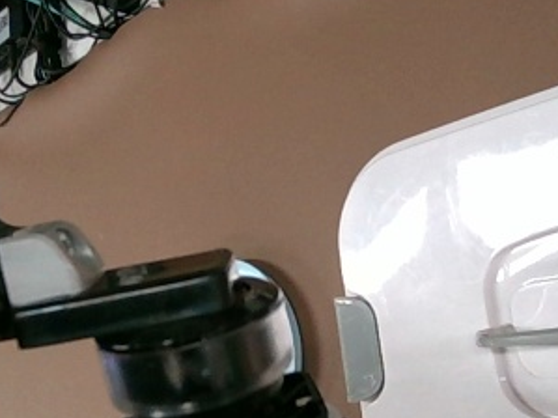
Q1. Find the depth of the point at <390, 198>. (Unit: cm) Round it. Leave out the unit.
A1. 43

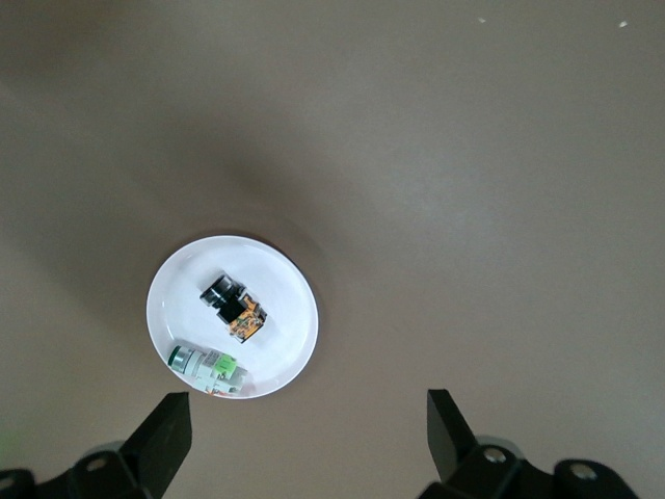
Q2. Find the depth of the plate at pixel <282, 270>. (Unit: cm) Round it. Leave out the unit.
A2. 42

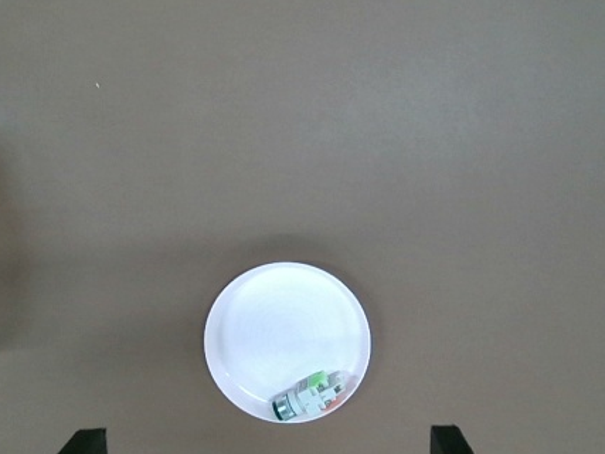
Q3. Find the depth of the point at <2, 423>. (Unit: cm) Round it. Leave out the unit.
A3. 65

